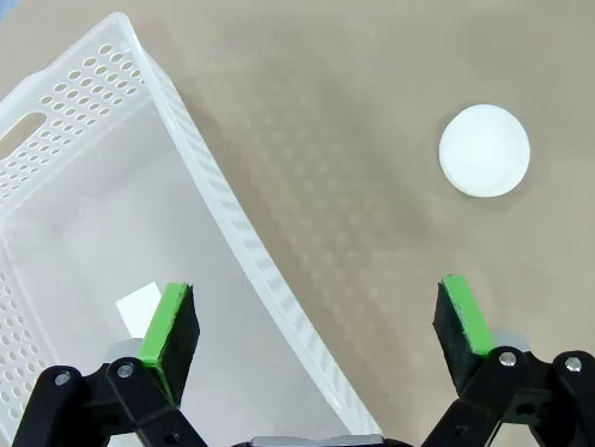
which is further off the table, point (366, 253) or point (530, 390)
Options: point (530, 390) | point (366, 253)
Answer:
point (530, 390)
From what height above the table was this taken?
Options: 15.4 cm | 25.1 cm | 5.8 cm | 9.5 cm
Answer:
25.1 cm
